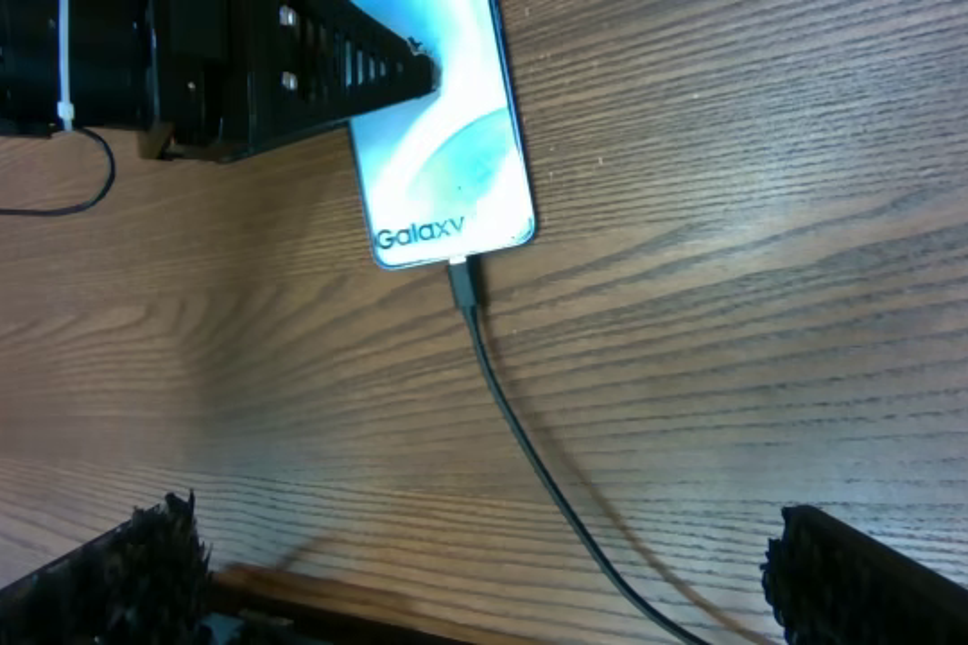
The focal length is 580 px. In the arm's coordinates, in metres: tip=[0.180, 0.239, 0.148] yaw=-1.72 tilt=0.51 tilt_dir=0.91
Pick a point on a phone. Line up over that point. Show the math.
Phone: at (440, 153)
Spot straight below the gripper: (676, 341)
Offset right in the image ≈ -0.105 m
Offset up in the image ≈ 0.077 m
Image right, in the arm's axes = (cos(yaw), sin(yaw)) = (cos(-1.72), sin(-1.72)) = (-0.149, -0.989)
Image up, in the arm's axes = (-sin(yaw), cos(yaw)) = (0.989, -0.149)
Move = offset right * image right + offset up * image up = -0.105 * (-0.149, -0.989) + 0.077 * (0.989, -0.149) = (0.092, 0.092) m
Goal = tip + move = (0.180, 0.239) + (0.092, 0.092) = (0.272, 0.331) m
Distance to move = sqrt(0.092^2 + 0.092^2) = 0.130 m
Lined up before the move (within 0.02 m)? 0.130 >= 0.02, so no
